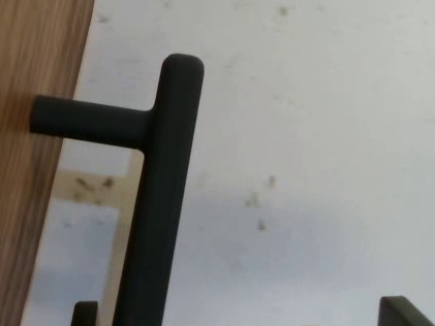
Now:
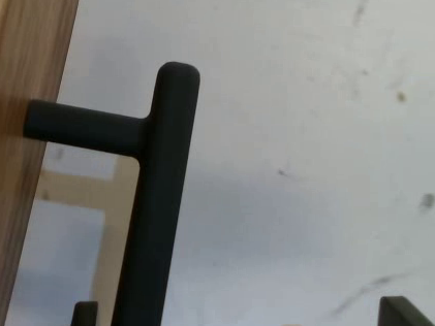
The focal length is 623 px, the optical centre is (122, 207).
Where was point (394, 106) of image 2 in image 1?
out of view
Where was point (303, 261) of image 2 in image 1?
out of view
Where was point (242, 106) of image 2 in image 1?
out of view
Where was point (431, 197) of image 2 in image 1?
out of view
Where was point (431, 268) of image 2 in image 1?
out of view
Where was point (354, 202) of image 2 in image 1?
out of view
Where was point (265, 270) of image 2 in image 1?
out of view
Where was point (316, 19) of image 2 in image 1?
out of view
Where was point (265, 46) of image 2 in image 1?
out of view
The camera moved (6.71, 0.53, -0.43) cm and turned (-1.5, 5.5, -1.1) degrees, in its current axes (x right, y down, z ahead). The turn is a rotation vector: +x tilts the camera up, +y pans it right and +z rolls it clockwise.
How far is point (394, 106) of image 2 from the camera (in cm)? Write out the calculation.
Match in image 1: out of view, so can't triangulate
Depth ≈ 28.4 cm
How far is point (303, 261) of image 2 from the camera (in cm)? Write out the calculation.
Match in image 1: out of view, so can't triangulate
Depth ≈ 26.5 cm
